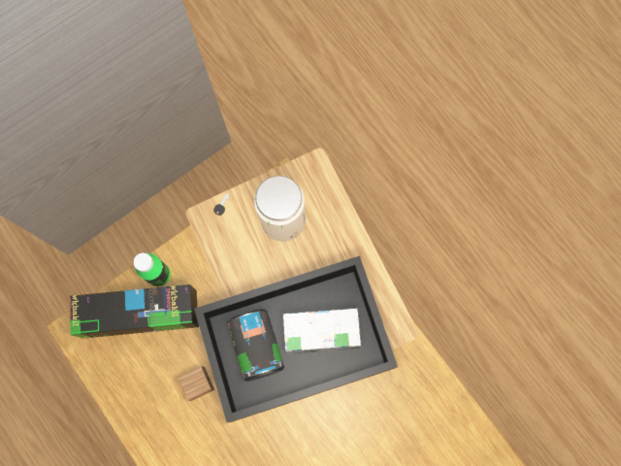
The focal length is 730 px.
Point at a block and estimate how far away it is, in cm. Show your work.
Position in the image: (196, 383)
Endpoints: (182, 389), (209, 377)
Size in the image = sqrt((209 - 182)**2 + (389 - 377)**2) = 30 px
True size ~ 4.9 cm
Depth = focal length * true size / size in the image = 730 * 4.9 / 30 = 119.2 cm
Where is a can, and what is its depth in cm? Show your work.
Position in the image: (255, 345)
Endpoints: (246, 313), (264, 375)
Size in the image = sqrt((264 - 246)**2 + (375 - 313)**2) = 65 px
True size ~ 11.0 cm
Depth = focal length * true size / size in the image = 730 * 11.0 / 65 = 123.5 cm
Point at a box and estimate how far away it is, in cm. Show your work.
Position in the image: (133, 312)
Endpoints: (70, 317), (197, 305)
Size in the image = sqrt((197 - 70)**2 + (317 - 305)**2) = 128 px
True size ~ 21.7 cm
Depth = focal length * true size / size in the image = 730 * 21.7 / 128 = 123.8 cm
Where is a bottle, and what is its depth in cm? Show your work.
Position in the image: (151, 269)
Endpoints: (142, 278), (160, 260)
Size in the image = sqrt((160 - 142)**2 + (278 - 260)**2) = 25 px
True size ~ 4.3 cm
Depth = focal length * true size / size in the image = 730 * 4.3 / 25 = 125.6 cm
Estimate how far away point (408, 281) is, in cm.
202.7
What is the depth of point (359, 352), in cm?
130.5
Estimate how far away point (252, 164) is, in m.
2.112
